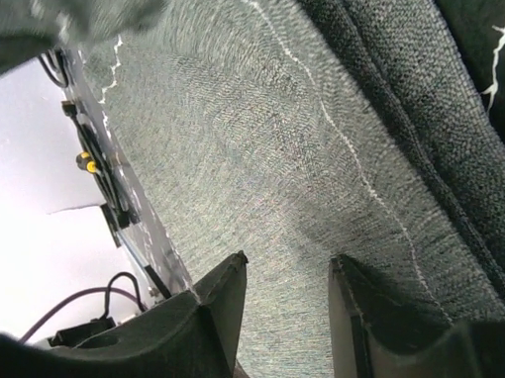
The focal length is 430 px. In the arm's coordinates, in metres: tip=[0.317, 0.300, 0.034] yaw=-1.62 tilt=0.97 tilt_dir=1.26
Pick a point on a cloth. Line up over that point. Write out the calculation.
Cloth: pixel (298, 124)
Where the gripper would land: (316, 247)
Gap right in the picture ≈ -0.008 m
Gap up in the picture ≈ 0.046 m
Picture right, in the arm's axes = (cos(yaw), sin(yaw)) = (cos(-1.62), sin(-1.62)) = (-0.049, -0.999)
Picture up, in the arm's axes = (-sin(yaw), cos(yaw)) = (0.999, -0.049)
Move = gap right × picture right + gap up × picture up = -0.008 × (-0.049, -0.999) + 0.046 × (0.999, -0.049) = (0.046, 0.006) m
Target = tip + move = (0.317, 0.300) + (0.046, 0.006) = (0.363, 0.306) m
Length of the move = √(0.046² + 0.006²) = 0.046 m
Already lined up (within 0.02 m)? 0.046 ≥ 0.02, so no
